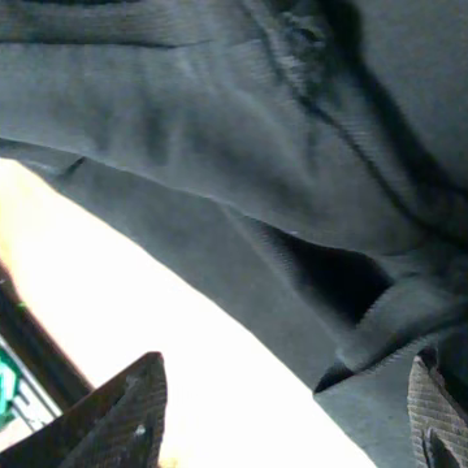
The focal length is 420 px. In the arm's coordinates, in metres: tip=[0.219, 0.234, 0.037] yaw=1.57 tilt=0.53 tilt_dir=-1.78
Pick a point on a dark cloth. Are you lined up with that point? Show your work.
Dark cloth: at (349, 155)
Where the gripper would land: (339, 328)
Gap right in the image: about 0.007 m
Gap up in the image: about 0.051 m
Image right, in the arm's axes = (cos(yaw), sin(yaw)) = (cos(1.57), sin(1.57)) = (0.001, 1.000)
Image up, in the arm's axes = (-sin(yaw), cos(yaw)) = (-1.000, 0.001)
Move = gap right * image right + gap up * image up = 0.007 * (0.001, 1.000) + 0.051 * (-1.000, 0.001) = (-0.051, 0.007) m
Goal = tip + move = (0.219, 0.234) + (-0.051, 0.007) = (0.168, 0.241) m
Length of the move = sqrt((-0.051)^2 + 0.007^2) = 0.051 m
Lined up (within 0.02 m)? 0.051 >= 0.02, so no
